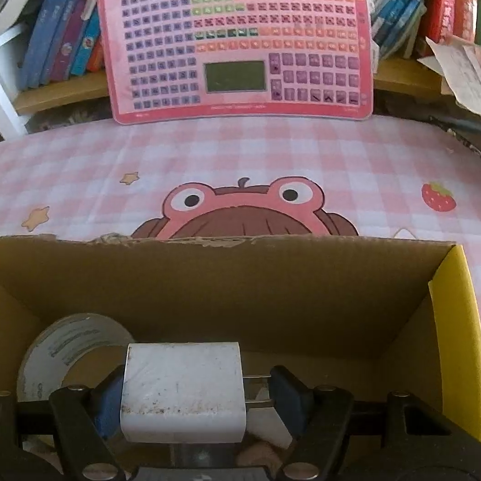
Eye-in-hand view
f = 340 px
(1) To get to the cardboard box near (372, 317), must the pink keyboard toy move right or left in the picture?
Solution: Right
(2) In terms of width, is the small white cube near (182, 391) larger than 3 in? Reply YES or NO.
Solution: NO
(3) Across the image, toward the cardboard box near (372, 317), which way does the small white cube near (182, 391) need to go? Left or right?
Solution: Right
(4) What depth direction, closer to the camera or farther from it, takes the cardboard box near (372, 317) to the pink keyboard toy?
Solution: Farther
